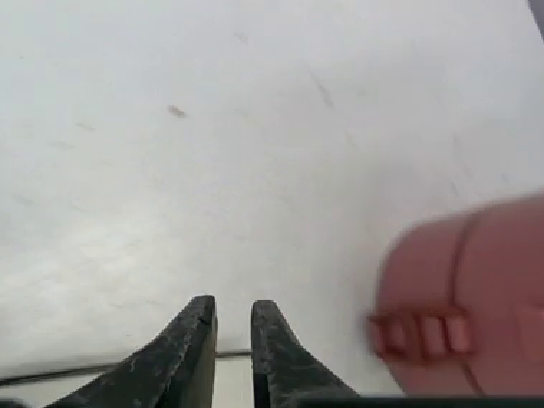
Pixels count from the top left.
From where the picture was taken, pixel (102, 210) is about 298 millimeters away.
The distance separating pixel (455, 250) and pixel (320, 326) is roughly 94 millimeters.
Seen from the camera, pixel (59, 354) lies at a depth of 271 millimeters.
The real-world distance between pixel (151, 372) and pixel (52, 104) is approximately 242 millimeters.
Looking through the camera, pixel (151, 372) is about 91 millimeters away.
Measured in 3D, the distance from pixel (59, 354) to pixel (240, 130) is 168 millimeters.
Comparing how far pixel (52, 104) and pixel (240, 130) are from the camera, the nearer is pixel (52, 104).
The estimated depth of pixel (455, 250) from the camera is 320 millimeters.
